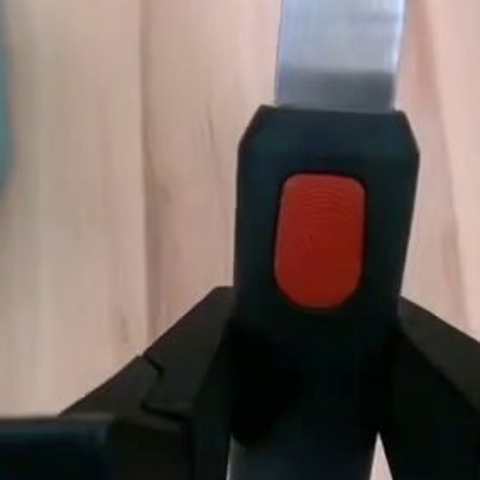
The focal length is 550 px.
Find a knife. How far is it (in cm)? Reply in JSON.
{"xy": [327, 147], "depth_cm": 7.7}
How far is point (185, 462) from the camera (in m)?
0.061
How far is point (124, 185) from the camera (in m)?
0.252
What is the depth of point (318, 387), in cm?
8.4
